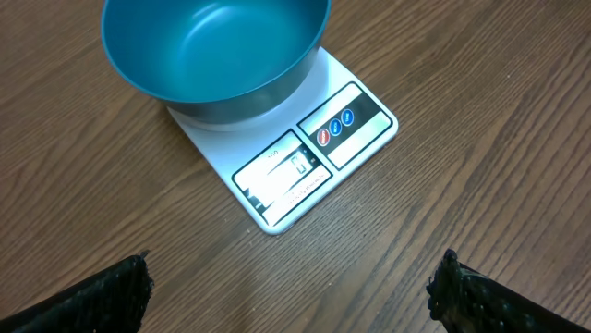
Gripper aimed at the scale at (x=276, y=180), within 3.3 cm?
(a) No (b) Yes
(a)
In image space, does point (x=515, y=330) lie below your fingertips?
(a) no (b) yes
(b)
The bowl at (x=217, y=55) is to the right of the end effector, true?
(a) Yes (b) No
(b)
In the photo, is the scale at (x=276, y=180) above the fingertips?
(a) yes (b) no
(a)
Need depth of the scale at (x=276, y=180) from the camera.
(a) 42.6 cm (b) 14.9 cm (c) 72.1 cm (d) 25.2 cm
(d)
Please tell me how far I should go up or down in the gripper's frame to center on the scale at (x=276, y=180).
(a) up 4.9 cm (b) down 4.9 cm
(b)
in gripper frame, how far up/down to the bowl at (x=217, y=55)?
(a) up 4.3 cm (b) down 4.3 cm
(a)
